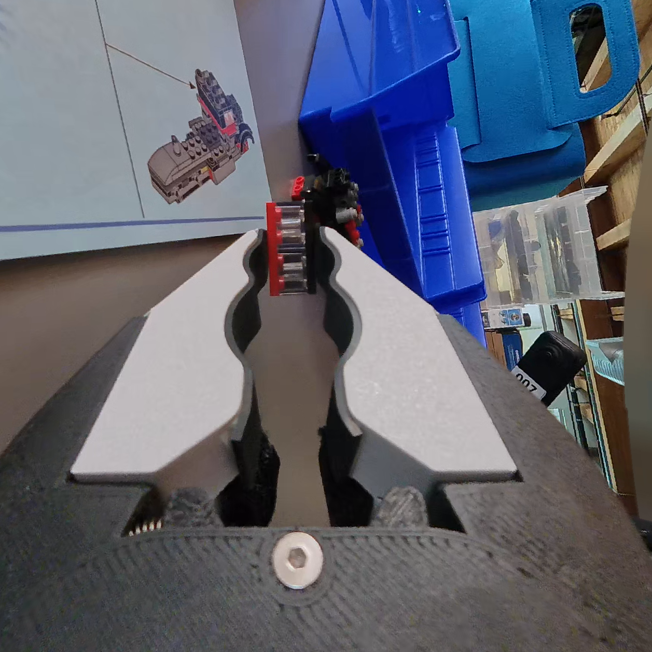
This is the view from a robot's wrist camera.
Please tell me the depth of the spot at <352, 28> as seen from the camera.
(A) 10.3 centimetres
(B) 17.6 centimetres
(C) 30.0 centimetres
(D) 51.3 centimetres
C
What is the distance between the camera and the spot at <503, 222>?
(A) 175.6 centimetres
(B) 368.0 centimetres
A
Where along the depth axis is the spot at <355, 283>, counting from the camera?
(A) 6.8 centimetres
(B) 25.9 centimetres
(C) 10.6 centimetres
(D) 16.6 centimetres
C
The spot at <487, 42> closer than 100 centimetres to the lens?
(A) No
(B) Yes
B
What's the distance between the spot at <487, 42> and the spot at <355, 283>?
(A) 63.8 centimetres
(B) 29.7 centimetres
A
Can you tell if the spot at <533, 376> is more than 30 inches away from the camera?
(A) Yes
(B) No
B
